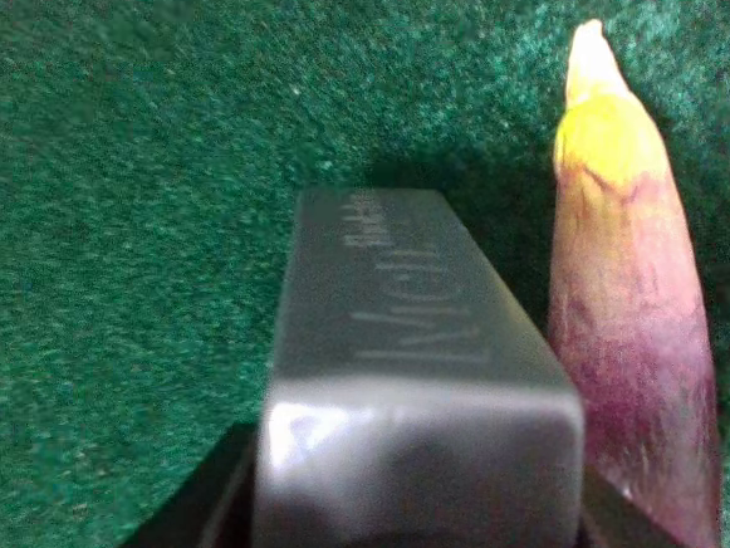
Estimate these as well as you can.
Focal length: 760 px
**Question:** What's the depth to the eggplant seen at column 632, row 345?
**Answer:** The depth is 0.150 m.

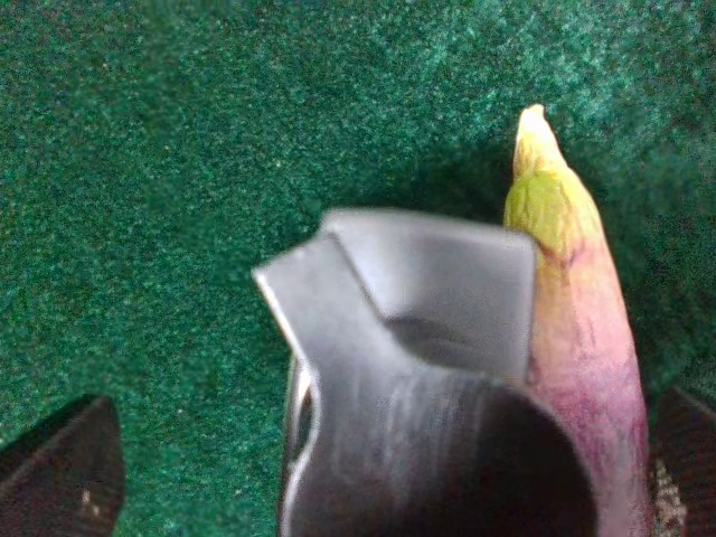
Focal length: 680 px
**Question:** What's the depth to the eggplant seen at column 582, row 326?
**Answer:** The depth is 0.150 m.

